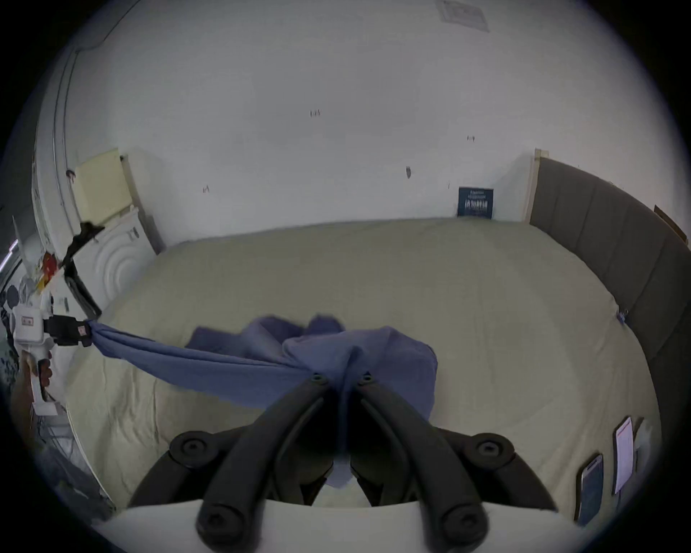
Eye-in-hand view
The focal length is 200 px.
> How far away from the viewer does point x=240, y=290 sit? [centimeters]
50.9 centimeters
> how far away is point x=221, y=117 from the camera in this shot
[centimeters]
61.8 centimeters
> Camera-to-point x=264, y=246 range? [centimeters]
73.7 centimeters
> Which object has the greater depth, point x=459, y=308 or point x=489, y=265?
point x=489, y=265
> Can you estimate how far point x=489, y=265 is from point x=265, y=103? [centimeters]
98.9 centimeters
